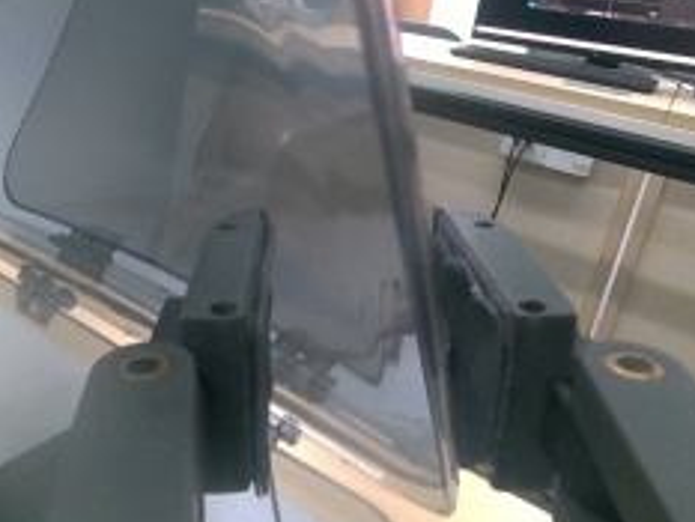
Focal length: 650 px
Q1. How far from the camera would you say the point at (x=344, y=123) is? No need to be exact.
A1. I'd say 0.09 m.

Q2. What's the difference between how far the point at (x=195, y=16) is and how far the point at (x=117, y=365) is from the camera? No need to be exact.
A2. 0.03 m farther.

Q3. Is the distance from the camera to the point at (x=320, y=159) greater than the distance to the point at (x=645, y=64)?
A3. no

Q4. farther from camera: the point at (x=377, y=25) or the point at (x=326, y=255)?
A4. Looks like the point at (x=326, y=255).

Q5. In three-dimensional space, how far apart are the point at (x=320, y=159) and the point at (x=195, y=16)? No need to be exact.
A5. It comes to 0.03 m.

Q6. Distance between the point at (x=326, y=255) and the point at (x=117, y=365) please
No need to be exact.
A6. About 0.06 m apart.

